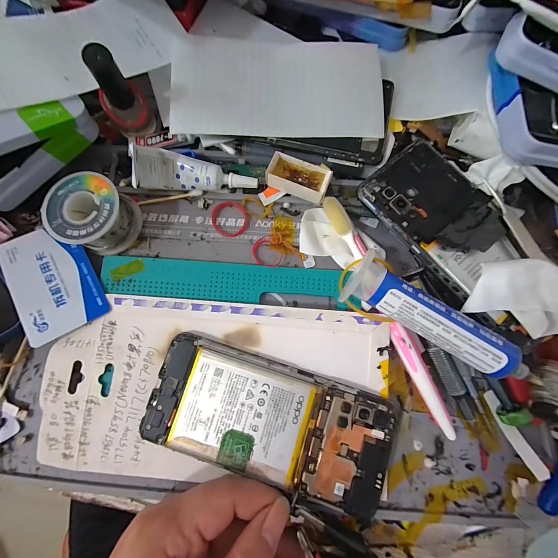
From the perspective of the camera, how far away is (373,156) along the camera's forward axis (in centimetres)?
19.7

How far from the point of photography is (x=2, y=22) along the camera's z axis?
18.3cm

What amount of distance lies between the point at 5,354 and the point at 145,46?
0.837 ft

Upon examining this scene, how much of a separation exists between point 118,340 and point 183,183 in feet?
0.42

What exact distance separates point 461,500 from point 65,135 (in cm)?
37.4

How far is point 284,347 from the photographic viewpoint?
0.18m

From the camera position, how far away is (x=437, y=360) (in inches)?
6.93

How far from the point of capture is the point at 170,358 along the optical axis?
0.17 m

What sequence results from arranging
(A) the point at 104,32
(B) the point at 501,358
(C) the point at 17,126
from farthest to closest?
(A) the point at 104,32
(C) the point at 17,126
(B) the point at 501,358

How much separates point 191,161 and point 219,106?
47mm

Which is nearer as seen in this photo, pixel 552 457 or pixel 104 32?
pixel 552 457

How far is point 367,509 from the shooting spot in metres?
0.15

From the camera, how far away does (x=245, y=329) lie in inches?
7.06

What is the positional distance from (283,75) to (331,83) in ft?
0.13

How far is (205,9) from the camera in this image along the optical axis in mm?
214

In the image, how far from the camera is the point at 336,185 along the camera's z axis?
20.6 centimetres

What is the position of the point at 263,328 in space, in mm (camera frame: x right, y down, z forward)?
(-11, 35, 179)

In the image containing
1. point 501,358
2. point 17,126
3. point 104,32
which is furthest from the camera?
point 104,32

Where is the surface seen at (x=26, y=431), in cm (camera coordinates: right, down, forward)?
(-17.6, 10.6, 17.4)

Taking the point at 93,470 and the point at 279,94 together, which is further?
the point at 279,94

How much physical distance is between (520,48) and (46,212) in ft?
1.08

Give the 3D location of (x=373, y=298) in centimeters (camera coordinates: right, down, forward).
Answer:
(6.0, 1.2, 16.0)
